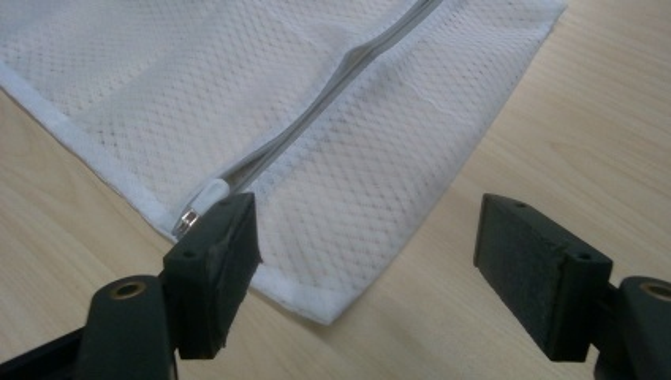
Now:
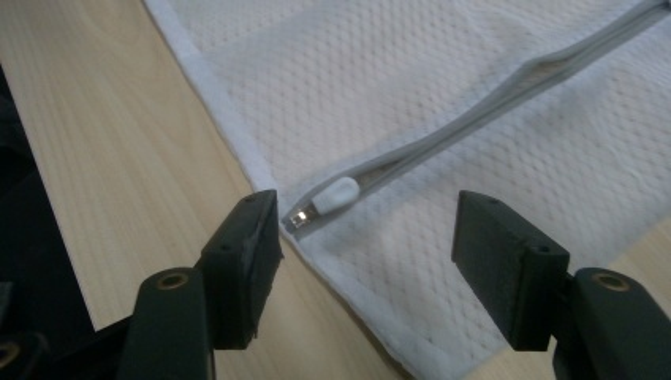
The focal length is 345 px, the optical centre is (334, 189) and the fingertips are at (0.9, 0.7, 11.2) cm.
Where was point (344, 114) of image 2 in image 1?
[211, 134]
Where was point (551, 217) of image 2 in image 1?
[392, 162]
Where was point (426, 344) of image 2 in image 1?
[313, 289]
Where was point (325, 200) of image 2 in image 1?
[201, 203]
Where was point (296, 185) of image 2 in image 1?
[180, 202]
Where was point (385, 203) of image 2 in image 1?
[260, 193]
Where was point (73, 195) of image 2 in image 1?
out of view
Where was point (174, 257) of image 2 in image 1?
[80, 297]
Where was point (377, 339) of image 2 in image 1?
[273, 301]
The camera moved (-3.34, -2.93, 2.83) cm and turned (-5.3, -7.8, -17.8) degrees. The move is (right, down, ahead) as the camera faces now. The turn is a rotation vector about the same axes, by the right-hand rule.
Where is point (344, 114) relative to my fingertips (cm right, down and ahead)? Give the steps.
In image 1: (211, 134)
Lens distortion: small
With the camera's turn undone = (211, 134) rotated by (5.3, 7.8, 17.8) degrees = (286, 76)
Disparity in x = 286 - 344 = -58 px
Pixels from centre = 286 - 334 = -48 px
Depth = (focal length * move right - pixels from centre * move ahead) / disparity = (345 * (-3.34) - (-48) * 2.83) / (-58) = (-1152.3 - (-135.84)) / (-58) = -1016.46 / (-58) = 17.5 cm
Right of the camera = (x - centre x) * depth / focal length = (344 - 334) * 17.5 / 345 = 0.5 cm
Down from the camera = (y - centre y) * depth / focal length = (114 - 189) * 17.5 / 345 = -3.8 cm
Offset = (right, down, depth) - fingertips = (0.5, -3.8, 17.5) - (0.9, 0.7, 11.2) = (-0.4, -4.5, 6.3) cm
If I closed now, would that point be between the fingertips? no
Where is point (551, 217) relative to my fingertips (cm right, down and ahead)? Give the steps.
In image 1: (392, 162)
Lens distortion: small
With the camera's turn undone = (392, 162) rotated by (5.3, 7.8, 17.8) degrees = (453, 156)
Disparity in x = 453 - 551 = -98 px
Pixels from centre = 453 - 334 = 119 px
Depth = (focal length * move right - pixels from centre * move ahead) / disparity = (345 * (-3.34) - 119 * 2.83) / (-98) = (-1152.3 - 336.77) / (-98) = -1489.07 / (-98) = 15.2 cm
Right of the camera = (x - centre x) * depth / focal length = (551 - 334) * 15.2 / 345 = 9.6 cm
Down from the camera = (y - centre y) * depth / focal length = (217 - 189) * 15.2 / 345 = 1.2 cm
Offset = (right, down, depth) - fingertips = (9.6, 1.2, 15.2) - (0.9, 0.7, 11.2) = (8.7, 0.5, 4.0) cm
If I closed now, would that point be between the fingertips? no
